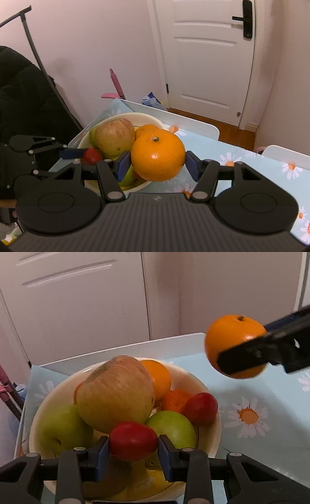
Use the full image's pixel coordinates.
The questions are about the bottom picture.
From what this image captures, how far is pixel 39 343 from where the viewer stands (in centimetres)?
110.9

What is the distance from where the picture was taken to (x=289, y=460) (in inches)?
7.67

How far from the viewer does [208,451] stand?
0.180 metres

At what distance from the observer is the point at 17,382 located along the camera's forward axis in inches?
41.77

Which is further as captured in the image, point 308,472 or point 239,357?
point 308,472

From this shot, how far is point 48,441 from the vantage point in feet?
0.601

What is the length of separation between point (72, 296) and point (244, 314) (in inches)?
32.42

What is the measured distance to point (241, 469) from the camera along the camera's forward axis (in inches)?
3.22

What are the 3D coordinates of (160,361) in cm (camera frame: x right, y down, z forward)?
(0.7, -2.0, 27.4)

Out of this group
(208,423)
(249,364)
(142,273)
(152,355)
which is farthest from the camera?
(142,273)

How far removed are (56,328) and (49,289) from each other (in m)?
0.229

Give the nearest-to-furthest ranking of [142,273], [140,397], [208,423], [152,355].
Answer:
1. [140,397]
2. [208,423]
3. [152,355]
4. [142,273]

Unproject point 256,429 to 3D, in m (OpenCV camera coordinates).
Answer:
(0.119, 0.058, 0.230)

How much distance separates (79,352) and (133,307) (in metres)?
0.411

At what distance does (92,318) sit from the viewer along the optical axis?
111.8 centimetres

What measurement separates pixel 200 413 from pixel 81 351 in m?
1.152

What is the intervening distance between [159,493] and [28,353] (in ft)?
4.060

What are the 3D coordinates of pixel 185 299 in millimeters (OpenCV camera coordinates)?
(168, -415, 1105)

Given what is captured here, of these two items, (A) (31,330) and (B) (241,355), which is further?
(A) (31,330)

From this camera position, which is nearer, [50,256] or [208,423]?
[208,423]

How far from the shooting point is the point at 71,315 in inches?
42.28

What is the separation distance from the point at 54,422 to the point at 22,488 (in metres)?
0.132

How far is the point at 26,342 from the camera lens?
1.074 metres
